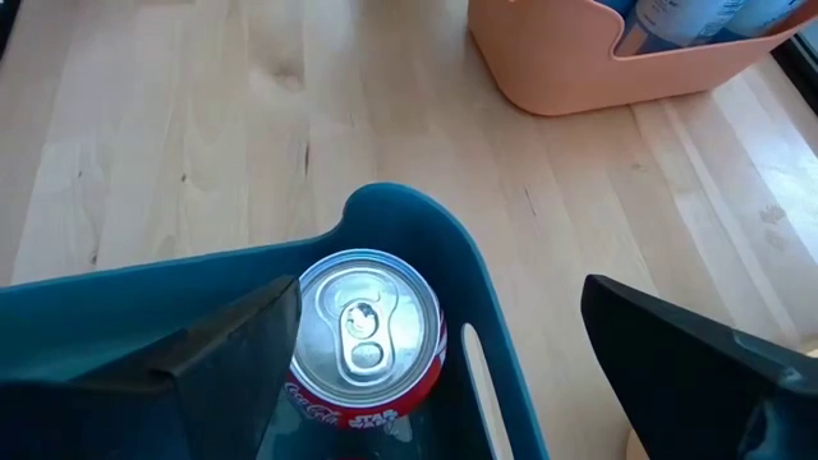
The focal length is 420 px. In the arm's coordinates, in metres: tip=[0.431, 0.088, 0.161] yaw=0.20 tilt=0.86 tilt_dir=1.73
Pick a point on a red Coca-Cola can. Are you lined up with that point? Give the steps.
Red Coca-Cola can: at (367, 335)
Where the gripper would land if it went straight down: (432, 338)
Offset right in the image ≈ -0.023 m
Offset up in the image ≈ -0.001 m
Image right, in the arm's axes = (cos(yaw), sin(yaw)) = (cos(0.20), sin(0.20)) = (0.980, 0.199)
Image up, in the arm's axes = (-sin(yaw), cos(yaw)) = (-0.199, 0.980)
Move = offset right × image right + offset up × image up = -0.023 × (0.980, 0.199) + (-0.001) × (-0.199, 0.980) = (-0.022, -0.006) m
Goal = tip + move = (0.431, 0.088) + (-0.022, -0.006) = (0.409, 0.082) m
Length of the move = √((-0.022)² + (-0.006)²) = 0.023 m
Lined up (within 0.02 m)? 0.023 ≥ 0.02, so no
